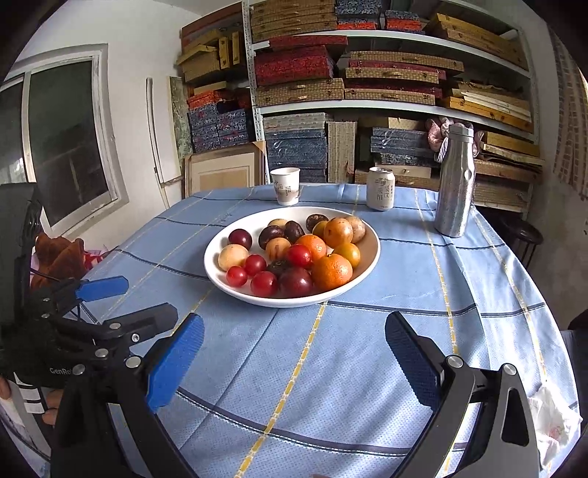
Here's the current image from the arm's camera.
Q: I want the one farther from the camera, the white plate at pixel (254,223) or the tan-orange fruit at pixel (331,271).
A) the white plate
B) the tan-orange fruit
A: A)
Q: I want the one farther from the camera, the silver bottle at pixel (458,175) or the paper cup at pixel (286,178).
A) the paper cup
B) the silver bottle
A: A)
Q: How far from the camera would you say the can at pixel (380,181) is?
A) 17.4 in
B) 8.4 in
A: A)
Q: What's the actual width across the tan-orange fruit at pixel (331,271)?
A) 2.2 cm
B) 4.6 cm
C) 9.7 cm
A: B)
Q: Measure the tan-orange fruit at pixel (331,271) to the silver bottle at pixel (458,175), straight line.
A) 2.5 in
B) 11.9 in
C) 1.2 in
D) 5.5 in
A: B)
